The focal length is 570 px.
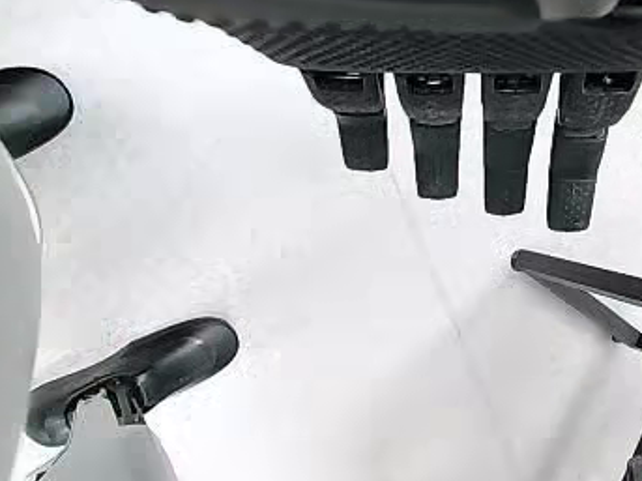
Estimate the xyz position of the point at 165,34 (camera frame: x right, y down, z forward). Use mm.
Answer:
(-140, -196, 595)

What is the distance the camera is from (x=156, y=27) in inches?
23.35

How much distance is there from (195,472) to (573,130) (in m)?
0.642

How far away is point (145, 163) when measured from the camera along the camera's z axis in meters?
0.608

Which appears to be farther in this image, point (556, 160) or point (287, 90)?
point (287, 90)

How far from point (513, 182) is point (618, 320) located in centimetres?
72.8

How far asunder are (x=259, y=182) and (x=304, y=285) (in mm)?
125

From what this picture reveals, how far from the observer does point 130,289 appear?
631 millimetres

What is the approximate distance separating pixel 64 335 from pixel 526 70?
0.619 metres

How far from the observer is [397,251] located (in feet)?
2.257

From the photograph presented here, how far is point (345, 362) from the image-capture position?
0.693 metres

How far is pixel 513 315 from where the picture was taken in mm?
736

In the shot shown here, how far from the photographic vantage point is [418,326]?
70.9 centimetres

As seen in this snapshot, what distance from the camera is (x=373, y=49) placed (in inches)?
3.15

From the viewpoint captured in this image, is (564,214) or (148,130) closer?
(564,214)

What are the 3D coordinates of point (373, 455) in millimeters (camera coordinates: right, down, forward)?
(67, 272, 723)

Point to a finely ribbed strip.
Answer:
(450, 43)
